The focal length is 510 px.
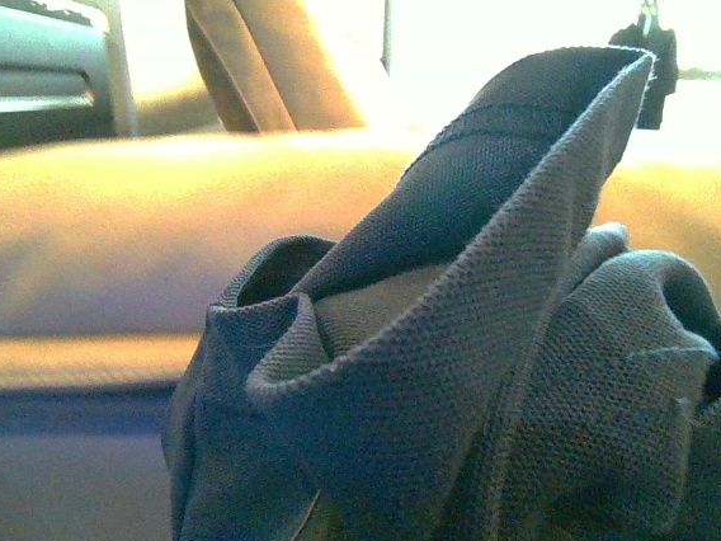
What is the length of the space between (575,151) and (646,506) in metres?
0.048

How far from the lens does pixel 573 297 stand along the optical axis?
0.261ft

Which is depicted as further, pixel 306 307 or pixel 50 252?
pixel 50 252

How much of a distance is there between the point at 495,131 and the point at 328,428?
0.197 ft

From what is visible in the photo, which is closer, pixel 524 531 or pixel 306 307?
pixel 524 531

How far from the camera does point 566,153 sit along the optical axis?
0.067m

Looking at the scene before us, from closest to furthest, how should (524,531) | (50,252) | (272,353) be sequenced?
(524,531), (272,353), (50,252)

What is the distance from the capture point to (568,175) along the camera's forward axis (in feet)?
0.221

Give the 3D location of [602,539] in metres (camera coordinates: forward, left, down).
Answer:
(0.070, -0.034, 0.038)

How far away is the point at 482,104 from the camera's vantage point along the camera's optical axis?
9.3cm

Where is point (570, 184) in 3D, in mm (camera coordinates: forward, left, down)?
(68, -28, -11)

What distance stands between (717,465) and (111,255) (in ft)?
0.862

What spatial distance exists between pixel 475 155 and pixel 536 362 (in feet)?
0.130

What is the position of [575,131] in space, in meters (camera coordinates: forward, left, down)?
(0.070, -0.029, -0.019)

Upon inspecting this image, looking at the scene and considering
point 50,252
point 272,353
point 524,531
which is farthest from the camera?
point 50,252

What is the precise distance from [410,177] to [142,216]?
0.205 metres

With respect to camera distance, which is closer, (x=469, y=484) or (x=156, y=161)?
(x=469, y=484)

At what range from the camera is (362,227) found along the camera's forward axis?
0.100 m

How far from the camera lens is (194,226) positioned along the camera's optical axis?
0.260m

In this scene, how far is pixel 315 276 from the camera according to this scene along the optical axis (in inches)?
4.00

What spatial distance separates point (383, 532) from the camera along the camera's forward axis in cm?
6.0

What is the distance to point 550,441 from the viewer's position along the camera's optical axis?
0.065 metres

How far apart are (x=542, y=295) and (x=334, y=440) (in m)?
0.032
